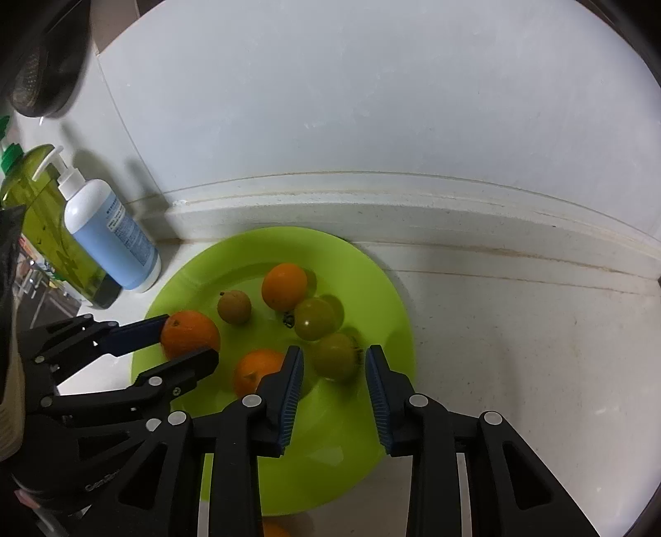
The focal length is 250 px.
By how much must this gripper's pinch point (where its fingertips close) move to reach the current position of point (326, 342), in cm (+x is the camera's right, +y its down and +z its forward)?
(-0.5, -0.2, 1.7)

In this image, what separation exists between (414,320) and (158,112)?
27.2cm

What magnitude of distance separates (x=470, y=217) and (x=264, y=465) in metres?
0.231

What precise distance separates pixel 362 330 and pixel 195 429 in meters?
0.120

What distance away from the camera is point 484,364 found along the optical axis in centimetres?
15.1

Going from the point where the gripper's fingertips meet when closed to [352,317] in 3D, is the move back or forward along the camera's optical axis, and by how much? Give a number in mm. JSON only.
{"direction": "forward", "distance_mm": 43}

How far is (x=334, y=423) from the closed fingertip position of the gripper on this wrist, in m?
0.047

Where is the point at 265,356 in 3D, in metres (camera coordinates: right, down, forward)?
(-0.039, 0.041, 0.136)

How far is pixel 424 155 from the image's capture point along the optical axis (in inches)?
6.32

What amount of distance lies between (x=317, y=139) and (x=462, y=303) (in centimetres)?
16.5

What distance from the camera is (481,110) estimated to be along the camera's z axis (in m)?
0.118

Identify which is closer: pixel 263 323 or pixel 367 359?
pixel 367 359

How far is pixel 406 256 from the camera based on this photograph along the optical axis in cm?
21.1

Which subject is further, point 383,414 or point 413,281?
point 413,281

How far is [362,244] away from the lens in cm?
22.4

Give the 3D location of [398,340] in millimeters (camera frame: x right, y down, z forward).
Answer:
(40, 35, 152)

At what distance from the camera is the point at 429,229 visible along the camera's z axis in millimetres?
200

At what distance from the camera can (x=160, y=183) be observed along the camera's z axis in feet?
0.690

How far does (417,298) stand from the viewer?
0.188 m

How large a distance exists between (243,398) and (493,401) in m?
0.157

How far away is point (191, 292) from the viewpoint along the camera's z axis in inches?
7.87

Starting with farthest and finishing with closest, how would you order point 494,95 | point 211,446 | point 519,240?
point 519,240
point 494,95
point 211,446

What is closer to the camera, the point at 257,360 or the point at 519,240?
the point at 257,360

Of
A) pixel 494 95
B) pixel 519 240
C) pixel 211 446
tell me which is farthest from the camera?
pixel 519 240

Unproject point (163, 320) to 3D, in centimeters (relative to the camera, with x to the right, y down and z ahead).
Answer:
(-11.7, 2.5, 14.6)

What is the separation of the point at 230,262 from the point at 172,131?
5.32 inches

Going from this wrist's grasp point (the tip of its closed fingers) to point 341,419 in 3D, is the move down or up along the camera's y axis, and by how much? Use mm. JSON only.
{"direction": "down", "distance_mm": 44}
